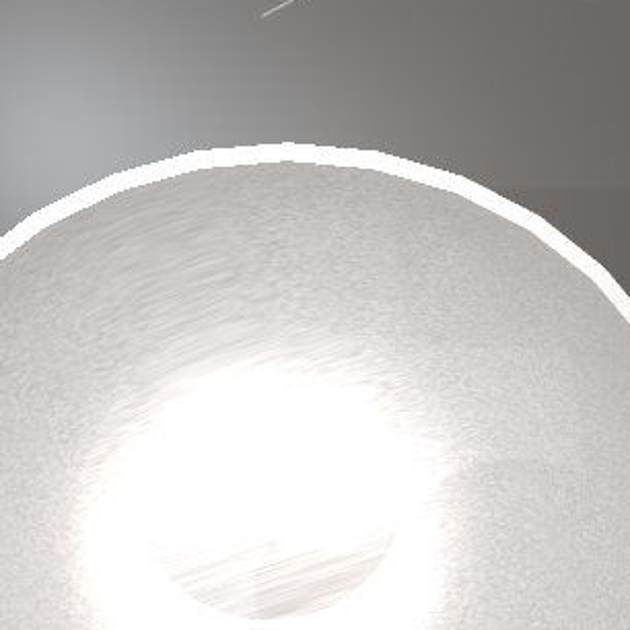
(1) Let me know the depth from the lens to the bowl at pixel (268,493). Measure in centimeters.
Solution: 19.9 centimeters
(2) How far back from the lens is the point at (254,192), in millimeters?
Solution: 152 millimeters
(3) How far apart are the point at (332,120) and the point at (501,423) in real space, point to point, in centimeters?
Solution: 9.0 centimeters
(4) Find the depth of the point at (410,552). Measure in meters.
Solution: 0.205 meters
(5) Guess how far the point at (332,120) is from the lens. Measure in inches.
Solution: 7.4 inches
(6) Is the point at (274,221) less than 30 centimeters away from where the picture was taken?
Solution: yes
